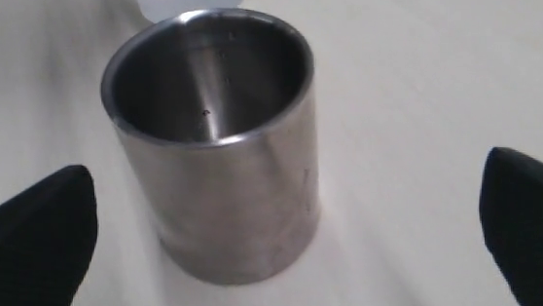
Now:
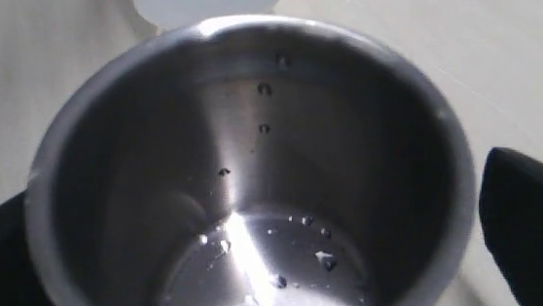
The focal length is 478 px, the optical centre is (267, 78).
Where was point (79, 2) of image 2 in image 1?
[95, 15]
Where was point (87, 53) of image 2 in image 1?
[104, 50]
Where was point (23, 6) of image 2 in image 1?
[53, 19]
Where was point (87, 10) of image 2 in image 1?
[101, 20]
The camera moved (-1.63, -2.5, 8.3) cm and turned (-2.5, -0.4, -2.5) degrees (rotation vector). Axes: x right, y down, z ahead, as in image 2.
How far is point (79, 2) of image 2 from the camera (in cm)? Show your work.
In image 1: (95, 15)
Lens distortion: small
Corrected for the turn = (95, 15) rotated by (2.5, 0.4, 2.5) degrees = (101, -14)
Shift in x = 101 - 79 = 22 px
Pixels from centre = 101 - 267 = -166 px
Depth = (focal length * move right - pixels from centre * move ahead) / shift = (478 * (-1.63) - (-166) * 8.3) / 22 = (-779.14 - (-1377.8)) / 22 = 598.66 / 22 = 27.2 cm
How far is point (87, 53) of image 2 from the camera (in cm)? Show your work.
In image 1: (104, 50)
Lens distortion: small
Corrected for the turn = (104, 50) rotated by (2.5, 0.4, 2.5) degrees = (109, 22)
Shift in y = 22 - 53 = -31 px
Pixels from centre = 22 - 78 = -56 px
Depth = (focal length * move down - pixels from centre * move ahead) / shift = (478 * (-2.5) - (-56) * 8.3) / (-31) = (-1195 - (-464.8)) / (-31) = -730.2 / (-31) = 23.6 cm
